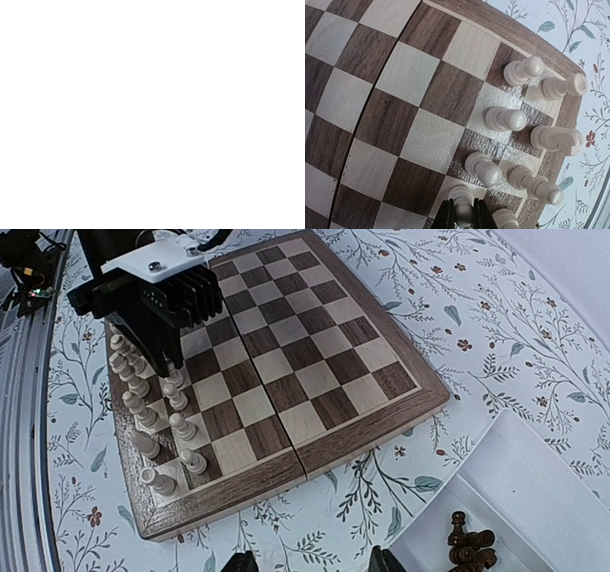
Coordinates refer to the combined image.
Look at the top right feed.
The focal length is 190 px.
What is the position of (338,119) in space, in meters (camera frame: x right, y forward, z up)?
(-0.069, 0.095, -0.003)

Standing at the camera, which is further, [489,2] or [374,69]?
[489,2]

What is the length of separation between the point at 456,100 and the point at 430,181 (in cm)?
5.0

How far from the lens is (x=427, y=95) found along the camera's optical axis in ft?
0.35

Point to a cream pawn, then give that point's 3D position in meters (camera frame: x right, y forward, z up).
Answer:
[463,202], at (0.003, 0.091, -0.046)

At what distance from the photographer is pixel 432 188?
0.350 feet

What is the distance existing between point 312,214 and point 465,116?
0.12 meters

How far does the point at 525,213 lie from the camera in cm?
12.2

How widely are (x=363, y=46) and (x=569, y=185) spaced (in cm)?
21.1

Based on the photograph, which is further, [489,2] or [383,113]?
[489,2]

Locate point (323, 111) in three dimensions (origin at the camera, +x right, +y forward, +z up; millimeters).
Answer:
(-79, 93, 2)

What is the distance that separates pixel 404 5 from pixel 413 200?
12.0 cm

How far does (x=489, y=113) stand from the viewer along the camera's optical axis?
112mm

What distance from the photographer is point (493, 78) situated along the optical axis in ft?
0.38

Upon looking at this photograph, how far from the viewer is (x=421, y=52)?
106mm

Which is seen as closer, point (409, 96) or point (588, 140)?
point (409, 96)

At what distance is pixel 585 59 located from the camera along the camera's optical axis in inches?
6.56

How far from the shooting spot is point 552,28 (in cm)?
15.7
